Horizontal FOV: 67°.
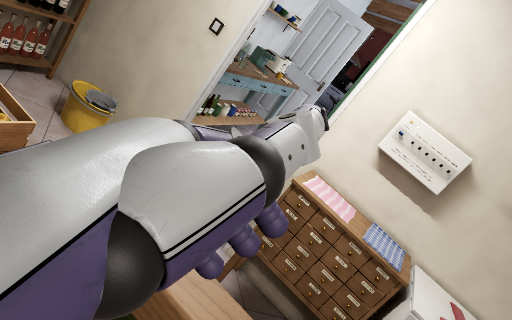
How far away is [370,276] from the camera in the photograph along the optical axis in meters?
1.867

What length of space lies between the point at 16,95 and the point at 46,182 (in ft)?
9.856

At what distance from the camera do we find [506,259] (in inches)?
77.68

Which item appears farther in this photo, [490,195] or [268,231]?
[490,195]

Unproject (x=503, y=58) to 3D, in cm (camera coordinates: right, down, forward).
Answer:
(122.4, -50.2, 189.7)

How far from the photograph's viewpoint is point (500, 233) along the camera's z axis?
1.973m

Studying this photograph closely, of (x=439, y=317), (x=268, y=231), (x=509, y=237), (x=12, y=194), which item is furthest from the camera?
(x=509, y=237)

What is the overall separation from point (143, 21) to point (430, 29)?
188.1 cm

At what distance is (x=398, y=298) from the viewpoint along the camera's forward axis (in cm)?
192.2

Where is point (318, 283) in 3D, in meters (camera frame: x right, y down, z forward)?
(0.322, 0.636, 1.976)

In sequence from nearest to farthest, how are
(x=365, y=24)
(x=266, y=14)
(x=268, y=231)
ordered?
(x=268, y=231) → (x=266, y=14) → (x=365, y=24)

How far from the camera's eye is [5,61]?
262.7cm

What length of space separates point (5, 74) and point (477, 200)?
311.1 centimetres

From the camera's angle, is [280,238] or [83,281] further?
[280,238]

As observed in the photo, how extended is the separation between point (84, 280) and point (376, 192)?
2.258m

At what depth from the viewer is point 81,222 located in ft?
0.226

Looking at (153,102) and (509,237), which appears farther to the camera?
(153,102)

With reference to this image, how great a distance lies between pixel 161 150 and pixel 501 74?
223.6cm

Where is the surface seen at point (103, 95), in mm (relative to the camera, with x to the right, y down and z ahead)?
(-1090, -461, 2741)

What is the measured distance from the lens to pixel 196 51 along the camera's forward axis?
101.50 inches

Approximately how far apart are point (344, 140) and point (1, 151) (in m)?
1.762

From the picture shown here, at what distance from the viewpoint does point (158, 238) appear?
0.081 m

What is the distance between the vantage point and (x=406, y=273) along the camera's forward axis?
1884 mm
